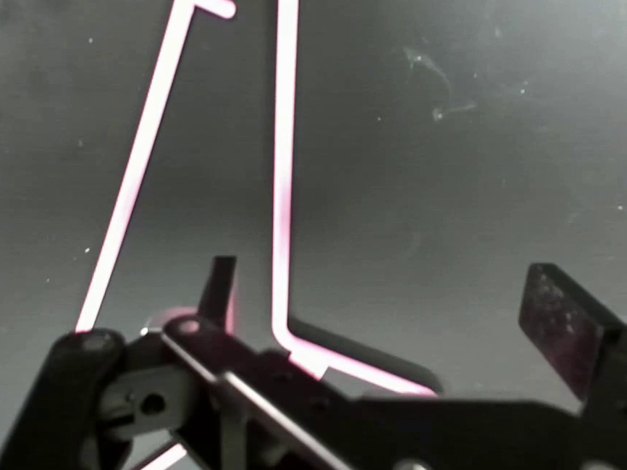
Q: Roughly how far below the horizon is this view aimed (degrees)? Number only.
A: 62
